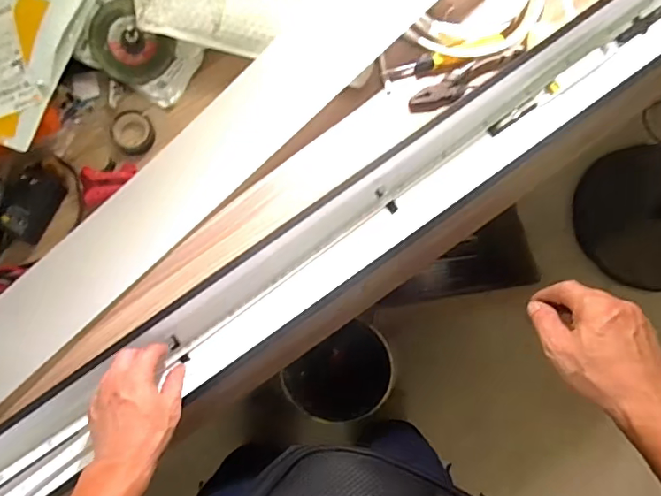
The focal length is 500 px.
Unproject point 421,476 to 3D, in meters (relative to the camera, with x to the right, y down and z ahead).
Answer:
(0.072, 0.187, 0.404)

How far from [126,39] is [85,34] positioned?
5.4cm

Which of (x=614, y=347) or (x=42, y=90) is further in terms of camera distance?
(x=42, y=90)

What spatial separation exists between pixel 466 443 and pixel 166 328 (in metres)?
1.040

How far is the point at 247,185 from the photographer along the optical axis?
2.099 feet

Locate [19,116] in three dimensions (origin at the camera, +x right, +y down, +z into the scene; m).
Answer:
(-0.354, -0.149, 0.541)

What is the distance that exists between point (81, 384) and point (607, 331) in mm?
512

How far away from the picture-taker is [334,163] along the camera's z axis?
68.6 centimetres

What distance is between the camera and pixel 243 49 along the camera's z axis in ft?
1.998

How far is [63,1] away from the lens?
22.20 inches

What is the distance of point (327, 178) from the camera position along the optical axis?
68.8 centimetres

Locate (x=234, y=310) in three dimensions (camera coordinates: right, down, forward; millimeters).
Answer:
(-118, 76, 586)

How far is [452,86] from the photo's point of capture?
2.223 ft

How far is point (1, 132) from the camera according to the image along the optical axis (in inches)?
20.88

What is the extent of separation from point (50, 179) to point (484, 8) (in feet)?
1.970

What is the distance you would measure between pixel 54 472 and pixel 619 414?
1.846 feet

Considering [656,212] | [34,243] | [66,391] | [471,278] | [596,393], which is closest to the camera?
[596,393]

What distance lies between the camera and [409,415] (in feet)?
4.291

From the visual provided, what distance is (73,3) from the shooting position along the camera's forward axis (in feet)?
1.850

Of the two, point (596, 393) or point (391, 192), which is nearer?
point (596, 393)

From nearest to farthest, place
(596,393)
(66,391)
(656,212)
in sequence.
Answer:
(596,393) → (66,391) → (656,212)

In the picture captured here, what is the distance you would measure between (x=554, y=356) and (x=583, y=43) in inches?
16.88

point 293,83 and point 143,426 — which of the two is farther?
point 293,83
